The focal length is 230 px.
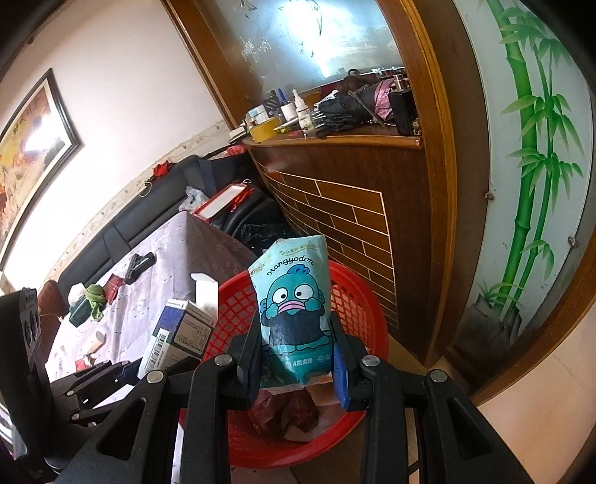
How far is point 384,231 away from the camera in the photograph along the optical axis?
45.6cm

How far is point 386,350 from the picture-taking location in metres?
0.136

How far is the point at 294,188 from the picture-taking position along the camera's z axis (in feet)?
2.278

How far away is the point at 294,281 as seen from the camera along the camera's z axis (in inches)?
4.17

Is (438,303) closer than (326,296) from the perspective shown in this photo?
No

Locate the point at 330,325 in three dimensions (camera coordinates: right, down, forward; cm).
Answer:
(1.7, 3.2, 10.2)

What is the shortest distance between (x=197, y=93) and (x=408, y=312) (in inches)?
75.59

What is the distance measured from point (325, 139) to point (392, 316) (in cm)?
56.3

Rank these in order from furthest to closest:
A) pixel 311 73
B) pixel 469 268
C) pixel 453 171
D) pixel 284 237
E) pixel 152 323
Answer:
pixel 284 237 > pixel 311 73 > pixel 469 268 > pixel 152 323 > pixel 453 171

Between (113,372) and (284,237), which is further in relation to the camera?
(284,237)

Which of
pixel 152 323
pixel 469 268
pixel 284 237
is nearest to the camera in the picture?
pixel 152 323

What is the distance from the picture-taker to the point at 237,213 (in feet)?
3.637

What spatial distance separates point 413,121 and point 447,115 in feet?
0.208

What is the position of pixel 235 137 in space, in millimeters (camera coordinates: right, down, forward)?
(-284, -582, 978)

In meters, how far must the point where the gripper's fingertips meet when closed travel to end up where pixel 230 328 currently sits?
0.162

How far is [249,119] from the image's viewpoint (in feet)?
2.643

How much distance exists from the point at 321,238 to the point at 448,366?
88.1 centimetres

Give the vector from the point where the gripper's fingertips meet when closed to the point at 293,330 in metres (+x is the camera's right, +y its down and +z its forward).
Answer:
(-0.001, -0.005, -0.035)

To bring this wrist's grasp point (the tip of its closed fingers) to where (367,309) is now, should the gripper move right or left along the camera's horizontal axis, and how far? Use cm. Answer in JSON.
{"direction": "right", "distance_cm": 5.7}

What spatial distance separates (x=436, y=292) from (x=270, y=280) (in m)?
0.437

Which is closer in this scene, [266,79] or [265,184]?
[266,79]

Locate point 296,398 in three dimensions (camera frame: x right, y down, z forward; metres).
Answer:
(0.003, 0.154, 0.215)

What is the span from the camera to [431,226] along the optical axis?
0.326 m

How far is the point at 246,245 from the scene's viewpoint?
106.0 centimetres

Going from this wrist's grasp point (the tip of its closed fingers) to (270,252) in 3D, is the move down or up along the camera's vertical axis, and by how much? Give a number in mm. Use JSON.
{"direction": "up", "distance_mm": 39}

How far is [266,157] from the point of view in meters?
0.723

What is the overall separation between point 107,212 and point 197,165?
0.922m
